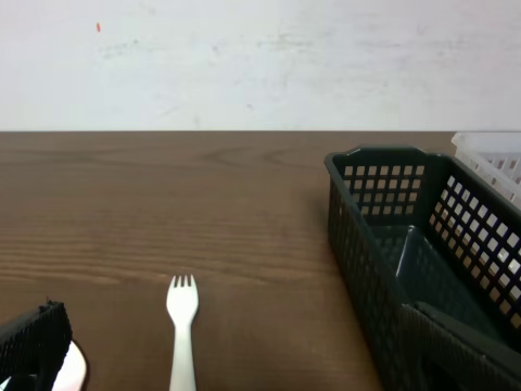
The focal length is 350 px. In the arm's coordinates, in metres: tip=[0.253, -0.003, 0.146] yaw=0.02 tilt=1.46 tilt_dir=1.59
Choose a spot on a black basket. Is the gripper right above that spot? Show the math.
Black basket: pixel (458, 272)
Spot straight below the gripper: below the picture
Offset right in the picture ~ 0.208 m
Offset up in the picture ~ 0.168 m
Picture right, in the arm's axes = (cos(yaw), sin(yaw)) = (cos(0.02), sin(0.02)) = (1.000, 0.020)
Picture up, in the arm's axes = (-sin(yaw), cos(yaw)) = (-0.020, 1.000)
Move = offset right * picture right + offset up * picture up = 0.208 * (1.000, 0.020) + 0.168 * (-0.020, 1.000) = (0.205, 0.172) m
Target = tip + move = (0.253, -0.003) + (0.205, 0.172) = (0.458, 0.169) m
Distance to move = sqrt(0.205**2 + 0.172**2) = 0.268 m
Lined up (within 0.02 m)? 0.268 >= 0.02, so no
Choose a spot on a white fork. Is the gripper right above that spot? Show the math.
White fork: pixel (183, 299)
Spot straight below the gripper: below the picture
Offset right in the picture ~ -0.036 m
Offset up in the picture ~ 0.139 m
Picture right, in the arm's axes = (cos(yaw), sin(yaw)) = (cos(0.02), sin(0.02)) = (1.000, 0.020)
Picture up, in the arm's axes = (-sin(yaw), cos(yaw)) = (-0.020, 1.000)
Move = offset right * picture right + offset up * picture up = -0.036 * (1.000, 0.020) + 0.139 * (-0.020, 1.000) = (-0.039, 0.138) m
Target = tip + move = (0.253, -0.003) + (-0.039, 0.138) = (0.214, 0.135) m
Distance to move = sqrt((-0.039)**2 + 0.138**2) = 0.143 m
Lined up (within 0.02 m)? 0.143 >= 0.02, so no
